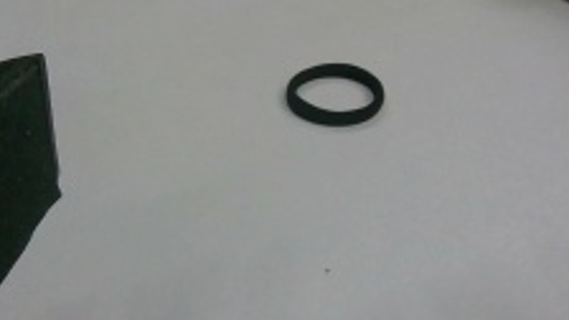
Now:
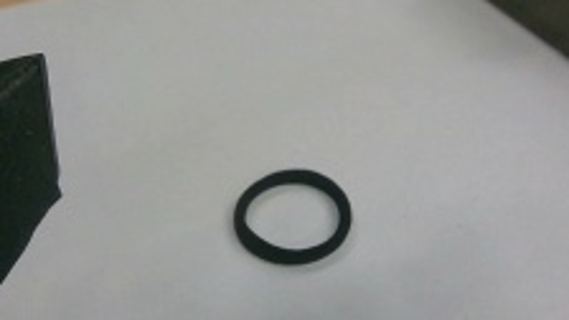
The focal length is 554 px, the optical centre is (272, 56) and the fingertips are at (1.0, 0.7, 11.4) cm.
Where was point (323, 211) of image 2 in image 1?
[361, 92]
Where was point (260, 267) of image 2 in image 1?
[308, 124]
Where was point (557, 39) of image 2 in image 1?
out of view
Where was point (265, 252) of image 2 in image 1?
[313, 116]
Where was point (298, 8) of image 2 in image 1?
out of view
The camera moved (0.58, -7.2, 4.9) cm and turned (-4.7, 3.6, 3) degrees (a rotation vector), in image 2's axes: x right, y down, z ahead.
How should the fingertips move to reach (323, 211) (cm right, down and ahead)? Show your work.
In image 1: (361, 92)
Lens distortion: small
With the camera's turn undone = (361, 92) rotated by (4.7, -3.6, -3) degrees = (326, 43)
Disparity in y = 43 - 211 = -168 px
Pixels from centre = 43 - 56 = -13 px
Depth = (focal length · move down - pixels from centre · move ahead) / disparity = (554 · (-7.2) - (-13) · 4.9) / (-168) = (-3988.8 - (-63.7)) / (-168) = -3925.1 / (-168) = 23.4 cm
Right of the camera = (x - centre x) · depth / focal length = (323 - 272) · 23.4 / 554 = 2.2 cm
Down from the camera = (y - centre y) · depth / focal length = (211 - 56) · 23.4 / 554 = 6.5 cm
From the fingertips = (right, down, depth) - fingertips = (2.2, 6.5, 23.4) - (1.0, 0.7, 11.4) = (1.2, 5.8, 12.0) cm
Between the fingers? no
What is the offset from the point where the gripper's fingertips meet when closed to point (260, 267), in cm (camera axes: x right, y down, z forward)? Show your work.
In image 1: (308, 124)
Lens distortion: small
With the camera's turn undone = (308, 124) rotated by (4.7, -3.6, -3) degrees = (275, 77)
Disparity in y = 77 - 267 = -190 px
Pixels from centre = 77 - 56 = 21 px
Depth = (focal length · move down - pixels from centre · move ahead) / disparity = (554 · (-7.2) - 21 · 4.9) / (-190) = (-3988.8 - 102.9) / (-190) = -4091.7 / (-190) = 21.5 cm
Right of the camera = (x - centre x) · depth / focal length = (260 - 272) · 21.5 / 554 = -0.5 cm
Down from the camera = (y - centre y) · depth / focal length = (267 - 56) · 21.5 / 554 = 8.2 cm
From the fingertips = (right, down, depth) - fingertips = (-0.5, 8.2, 21.5) - (1.0, 0.7, 11.4) = (-1.5, 7.5, 10.1) cm
Between the fingers? no
